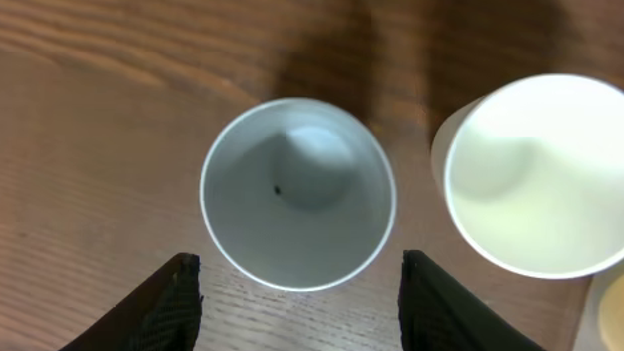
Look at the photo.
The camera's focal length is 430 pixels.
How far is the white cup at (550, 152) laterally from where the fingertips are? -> 13.7 cm to the right, roughly.
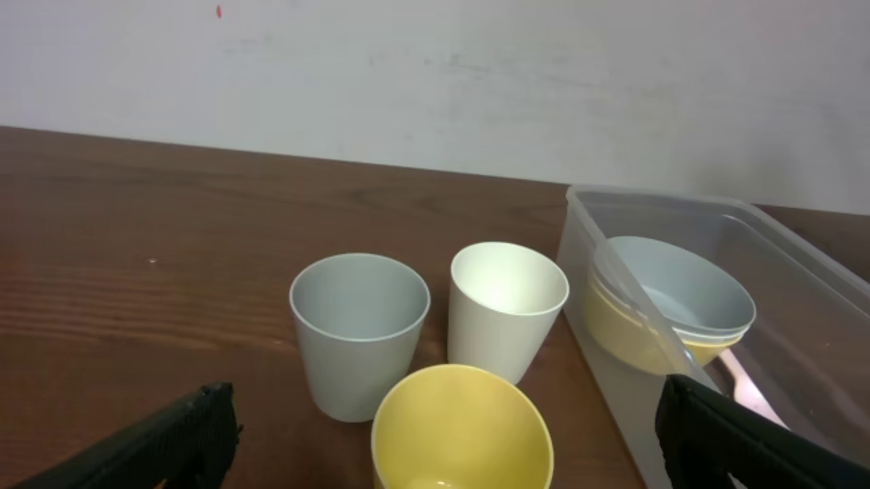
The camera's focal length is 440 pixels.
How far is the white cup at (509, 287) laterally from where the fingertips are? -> 5.1 cm to the right, roughly.
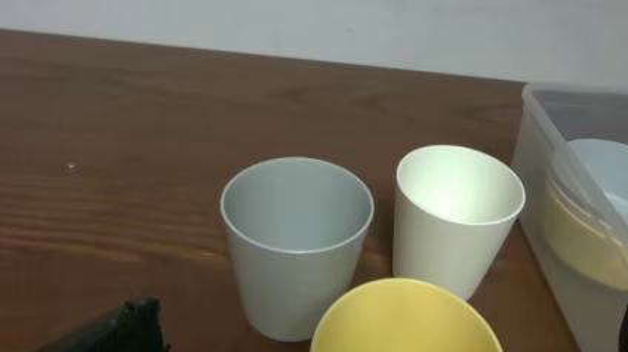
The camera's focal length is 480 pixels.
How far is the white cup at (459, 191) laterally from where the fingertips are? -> 5.1 cm to the right, roughly.
